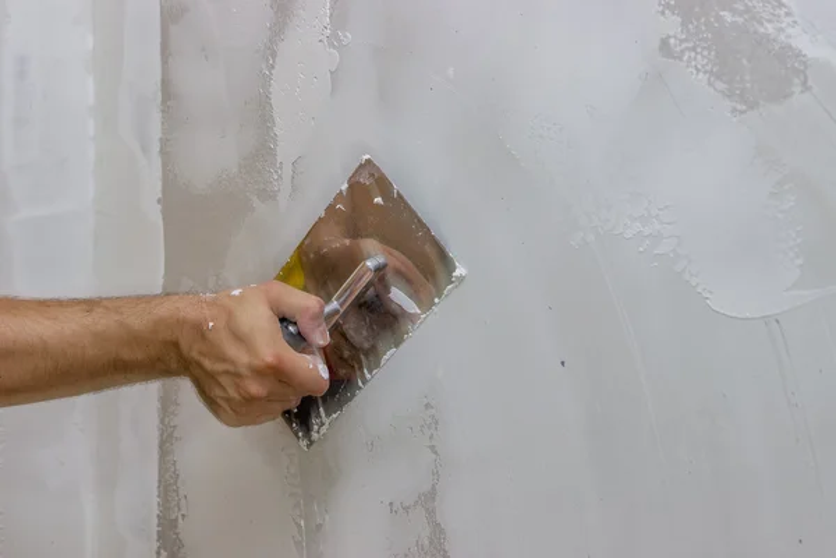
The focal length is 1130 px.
From where the picture was taken, the trowel is about 90 cm away.
To fit around the trowel, the fingers should spread 13 cm.
The real-world distance between the trowel handle at (337, 300) and the trowel at (362, 286) is approximately 2 cm.
